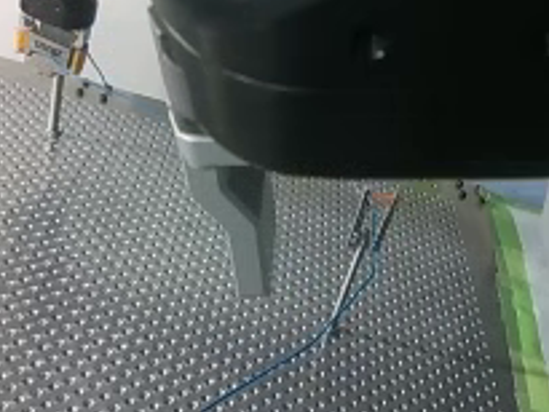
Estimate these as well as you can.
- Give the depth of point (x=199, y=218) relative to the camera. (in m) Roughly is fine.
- 0.92 m
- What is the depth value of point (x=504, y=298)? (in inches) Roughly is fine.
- 37 in
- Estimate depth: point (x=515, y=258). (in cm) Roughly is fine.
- 102 cm
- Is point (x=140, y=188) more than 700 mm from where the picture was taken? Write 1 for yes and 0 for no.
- 1
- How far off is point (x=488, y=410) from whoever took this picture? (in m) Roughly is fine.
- 0.76 m
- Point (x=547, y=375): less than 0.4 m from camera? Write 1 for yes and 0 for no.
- 0
